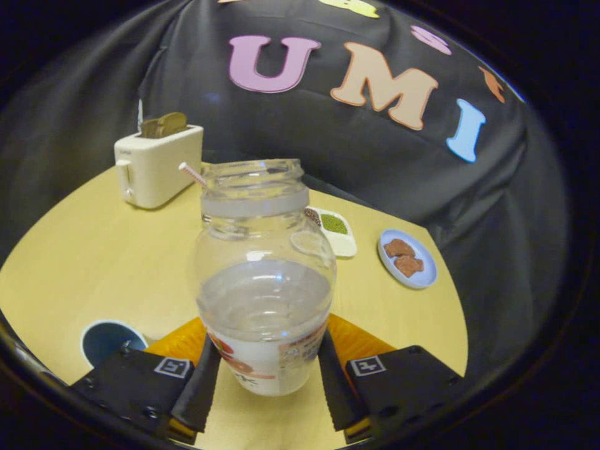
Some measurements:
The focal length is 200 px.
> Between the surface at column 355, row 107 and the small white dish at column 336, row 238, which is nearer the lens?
The small white dish at column 336, row 238.
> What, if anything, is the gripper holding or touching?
The gripper appears to be holding a clear, open-topped container with a printed label.
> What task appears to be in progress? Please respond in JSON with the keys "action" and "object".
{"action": "grasping", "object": "clear bottle"}
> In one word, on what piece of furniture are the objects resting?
Table
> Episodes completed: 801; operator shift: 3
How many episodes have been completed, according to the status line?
According to the status line, 801 episodes have been completed.
